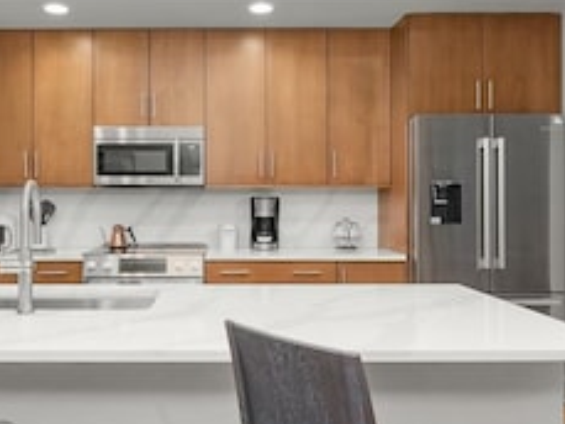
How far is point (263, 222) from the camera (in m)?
4.586
